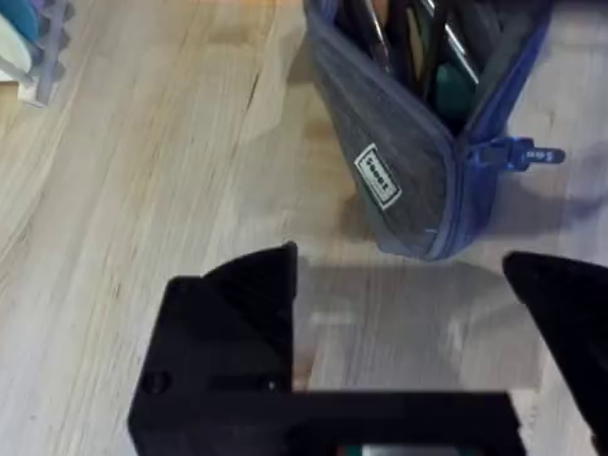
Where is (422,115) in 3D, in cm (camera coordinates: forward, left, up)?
(23.8, -6.1, 5.7)

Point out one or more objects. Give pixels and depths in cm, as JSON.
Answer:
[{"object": "bag", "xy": [428, 139], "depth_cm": 23.9}]

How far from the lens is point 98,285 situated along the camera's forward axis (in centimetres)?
32.8

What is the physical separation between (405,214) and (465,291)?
0.07m

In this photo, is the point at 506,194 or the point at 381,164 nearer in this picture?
the point at 381,164

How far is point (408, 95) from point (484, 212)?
0.08 metres

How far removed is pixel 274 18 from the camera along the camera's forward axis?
1.180 feet

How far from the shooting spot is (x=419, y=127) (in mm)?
241

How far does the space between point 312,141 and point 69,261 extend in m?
0.20

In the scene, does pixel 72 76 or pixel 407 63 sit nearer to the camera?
pixel 407 63

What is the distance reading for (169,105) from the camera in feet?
1.16

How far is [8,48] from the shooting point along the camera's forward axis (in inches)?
12.45

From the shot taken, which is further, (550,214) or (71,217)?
(71,217)

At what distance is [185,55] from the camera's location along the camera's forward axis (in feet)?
1.18

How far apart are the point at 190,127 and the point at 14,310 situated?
18.5 centimetres

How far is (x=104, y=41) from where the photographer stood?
371 millimetres

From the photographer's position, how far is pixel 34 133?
0.36 meters

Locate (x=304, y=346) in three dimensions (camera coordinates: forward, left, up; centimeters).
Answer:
(30.7, 0.0, -7.9)
